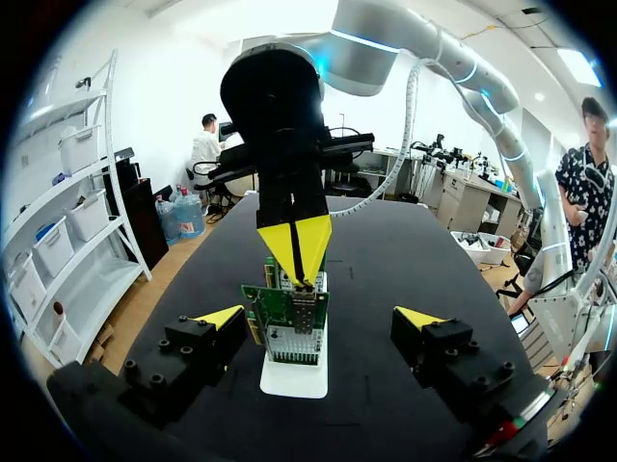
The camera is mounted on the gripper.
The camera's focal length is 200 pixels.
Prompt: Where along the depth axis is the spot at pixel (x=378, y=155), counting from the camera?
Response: Its depth is about 99.9 inches.

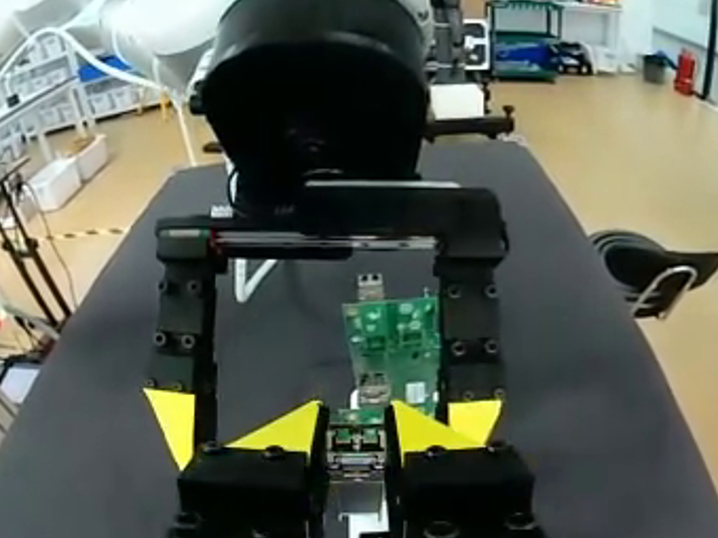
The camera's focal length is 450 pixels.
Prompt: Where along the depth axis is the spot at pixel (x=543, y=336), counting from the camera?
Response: Its depth is about 16.3 inches.

